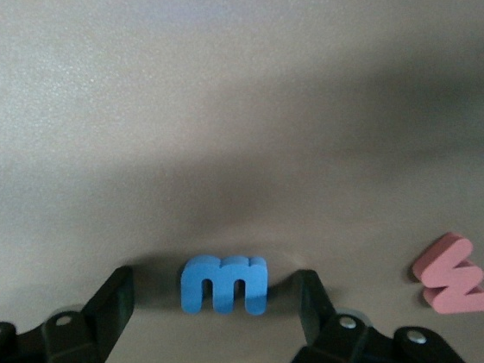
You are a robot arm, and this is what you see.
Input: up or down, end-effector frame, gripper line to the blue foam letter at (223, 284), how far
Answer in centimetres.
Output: up by 1.3 cm
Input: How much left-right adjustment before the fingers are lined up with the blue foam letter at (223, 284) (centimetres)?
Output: right by 0.4 cm
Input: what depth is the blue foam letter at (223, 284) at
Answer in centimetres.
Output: 14.2 cm
